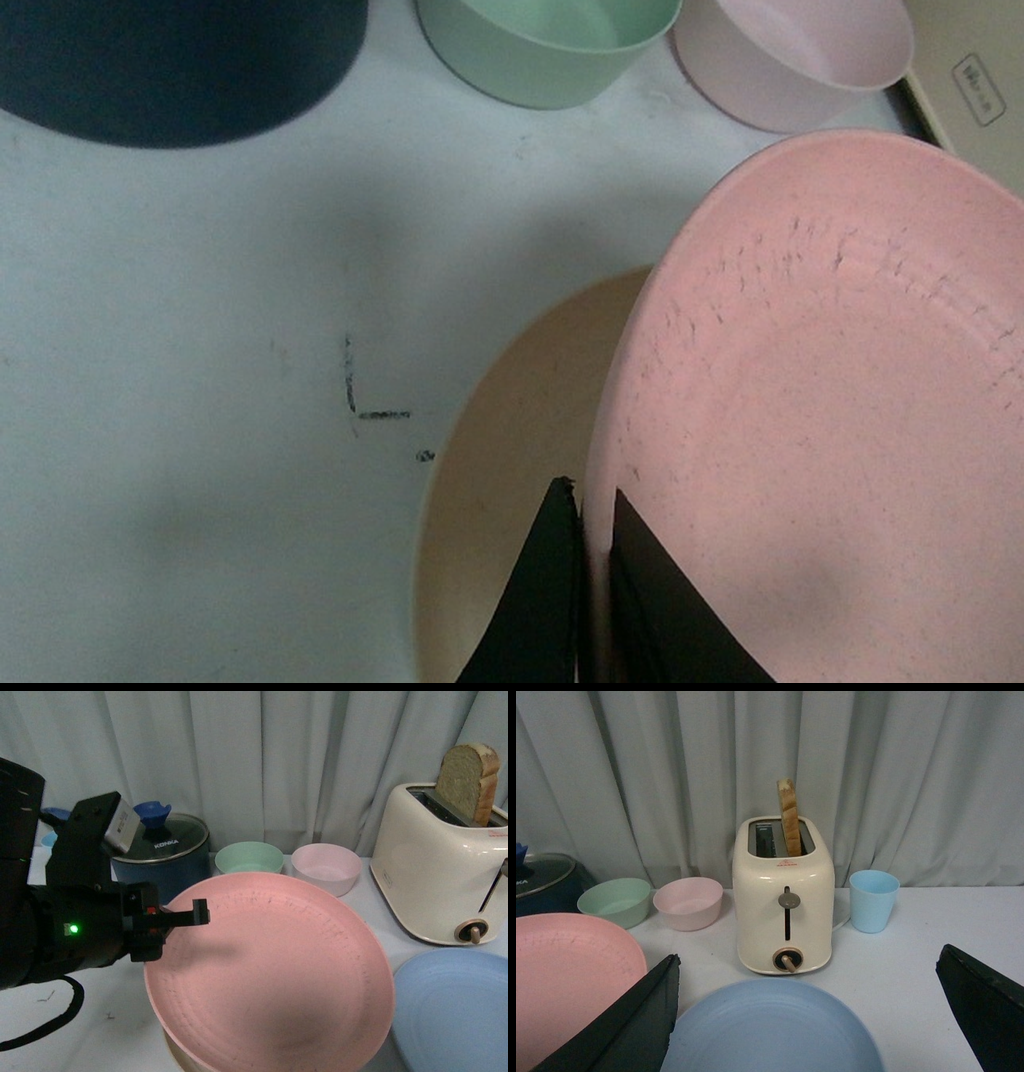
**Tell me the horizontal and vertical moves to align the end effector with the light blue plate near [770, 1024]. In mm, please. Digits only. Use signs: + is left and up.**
(8, -250)

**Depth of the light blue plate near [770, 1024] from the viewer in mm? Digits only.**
362

